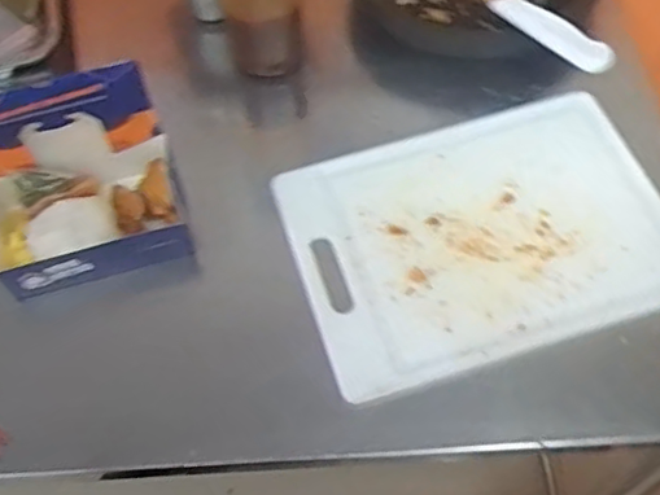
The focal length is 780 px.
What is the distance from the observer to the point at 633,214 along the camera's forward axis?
0.736 metres

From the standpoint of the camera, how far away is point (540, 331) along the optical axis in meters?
0.692

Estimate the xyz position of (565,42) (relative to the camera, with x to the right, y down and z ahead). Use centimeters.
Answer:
(23.6, -20.6, 78.4)

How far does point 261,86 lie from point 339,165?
16.3 centimetres

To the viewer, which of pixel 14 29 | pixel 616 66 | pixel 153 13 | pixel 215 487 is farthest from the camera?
pixel 215 487

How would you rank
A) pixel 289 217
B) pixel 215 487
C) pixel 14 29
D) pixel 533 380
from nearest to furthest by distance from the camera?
1. pixel 533 380
2. pixel 289 217
3. pixel 14 29
4. pixel 215 487

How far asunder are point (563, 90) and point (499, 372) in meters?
0.335

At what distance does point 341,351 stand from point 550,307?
0.620ft

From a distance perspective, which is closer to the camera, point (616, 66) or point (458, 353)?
point (458, 353)

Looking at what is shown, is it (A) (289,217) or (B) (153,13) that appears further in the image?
(B) (153,13)

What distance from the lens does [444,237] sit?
0.740 metres

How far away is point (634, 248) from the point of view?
720 mm

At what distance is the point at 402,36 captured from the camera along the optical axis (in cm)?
86.2

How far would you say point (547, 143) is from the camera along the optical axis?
0.784 meters

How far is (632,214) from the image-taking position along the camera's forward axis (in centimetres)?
73.6

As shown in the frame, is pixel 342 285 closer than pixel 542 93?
Yes

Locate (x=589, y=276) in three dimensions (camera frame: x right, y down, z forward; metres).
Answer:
(0.233, 0.026, 0.713)

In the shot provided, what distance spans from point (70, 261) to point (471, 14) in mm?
499

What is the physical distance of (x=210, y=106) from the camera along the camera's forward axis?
1.295 metres

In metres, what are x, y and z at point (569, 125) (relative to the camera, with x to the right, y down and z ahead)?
(0.242, -0.124, 0.793)

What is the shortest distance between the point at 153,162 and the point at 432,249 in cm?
28.4

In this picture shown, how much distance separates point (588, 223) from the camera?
2.410 ft

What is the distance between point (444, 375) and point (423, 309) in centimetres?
6.3
